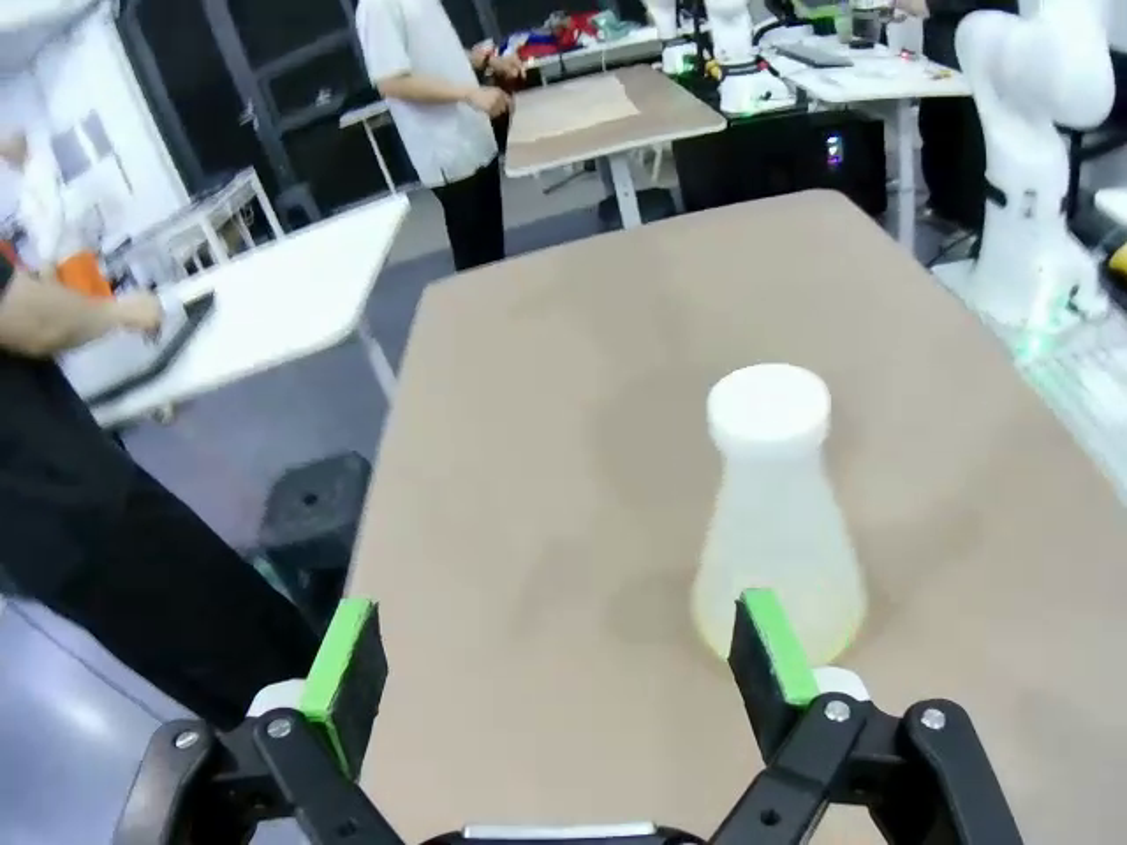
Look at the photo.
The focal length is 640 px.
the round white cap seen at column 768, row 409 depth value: 25.5 centimetres.
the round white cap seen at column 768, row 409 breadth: 5.2 centimetres.
